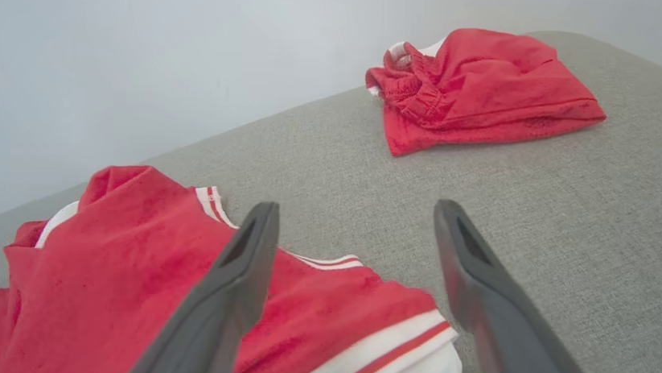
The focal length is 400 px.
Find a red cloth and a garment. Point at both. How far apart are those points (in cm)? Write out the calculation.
Red cloth: pixel (483, 93), depth: about 27.8 cm
Garment: pixel (36, 343), depth: about 16.6 cm
Gap in the image plane: about 26.0 cm
Depth gap = 27.8 - 16.6 = 11.2 cm
Total distance = sqrt(gap in the image plane^2 + depth gap^2) = sqrt(26.0^2 + 11.2^2) = 28.3 cm
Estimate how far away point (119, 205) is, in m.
0.219
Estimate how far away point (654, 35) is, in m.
0.644
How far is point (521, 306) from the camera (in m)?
0.074
